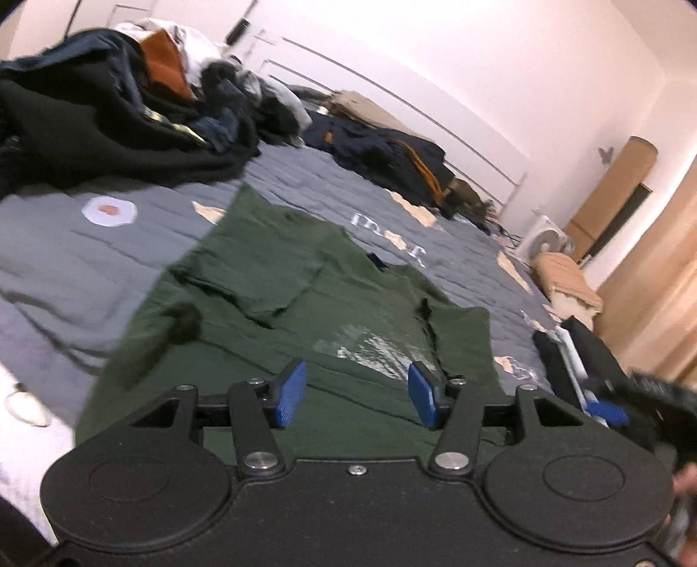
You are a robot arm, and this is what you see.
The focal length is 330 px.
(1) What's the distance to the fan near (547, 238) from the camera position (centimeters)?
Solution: 178.7 centimeters
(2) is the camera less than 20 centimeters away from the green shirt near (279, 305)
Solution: Nope
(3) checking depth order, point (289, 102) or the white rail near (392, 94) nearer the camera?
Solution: Point (289, 102)
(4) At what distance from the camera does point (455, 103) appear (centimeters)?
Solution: 162.5 centimeters
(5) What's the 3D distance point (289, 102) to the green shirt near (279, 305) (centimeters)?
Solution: 66.9 centimeters
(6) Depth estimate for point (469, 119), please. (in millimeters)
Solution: 1671 millimeters
